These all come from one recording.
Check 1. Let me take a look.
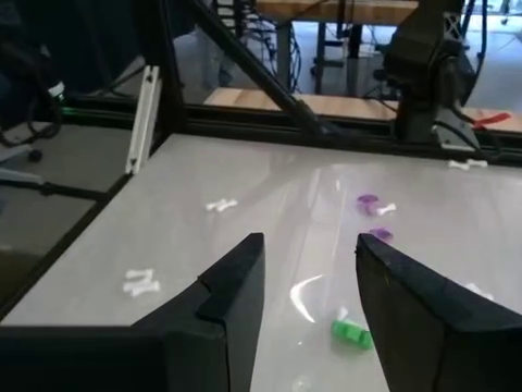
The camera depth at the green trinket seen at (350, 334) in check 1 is 27 centimetres.
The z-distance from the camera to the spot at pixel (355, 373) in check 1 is 26 centimetres.
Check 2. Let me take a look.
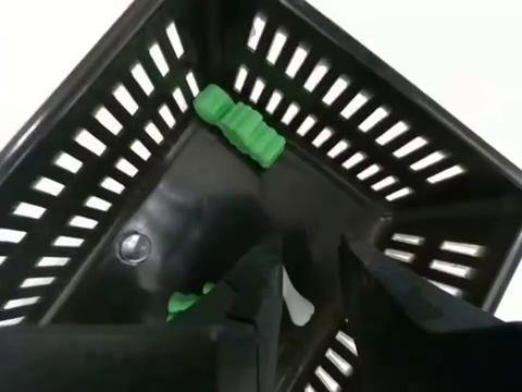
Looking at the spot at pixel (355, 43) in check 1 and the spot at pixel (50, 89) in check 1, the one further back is the spot at pixel (355, 43) in check 1.
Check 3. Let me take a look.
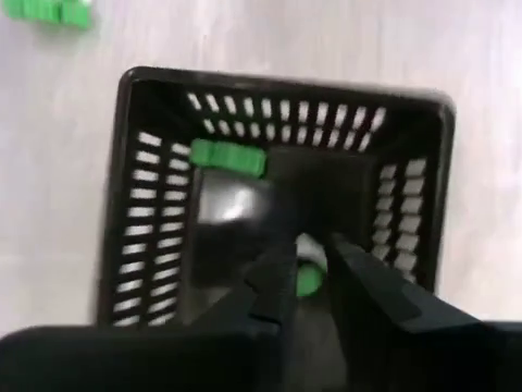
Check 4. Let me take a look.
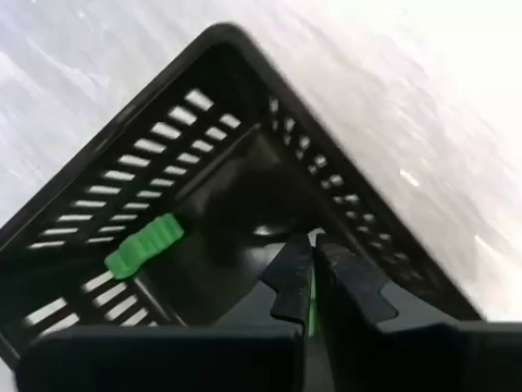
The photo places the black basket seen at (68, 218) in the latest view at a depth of 12 centimetres.
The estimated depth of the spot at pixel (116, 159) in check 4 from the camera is 10 centimetres.
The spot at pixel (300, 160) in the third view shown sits 17 centimetres from the camera.
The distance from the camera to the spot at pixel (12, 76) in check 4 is 16 centimetres.
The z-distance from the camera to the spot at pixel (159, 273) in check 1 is 35 centimetres.
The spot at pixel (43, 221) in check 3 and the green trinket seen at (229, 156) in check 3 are 10 centimetres apart.
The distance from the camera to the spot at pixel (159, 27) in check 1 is 46 centimetres.
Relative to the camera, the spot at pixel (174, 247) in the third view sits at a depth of 17 centimetres.
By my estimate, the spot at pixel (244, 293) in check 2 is 7 centimetres from the camera.
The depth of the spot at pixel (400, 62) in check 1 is 43 centimetres.
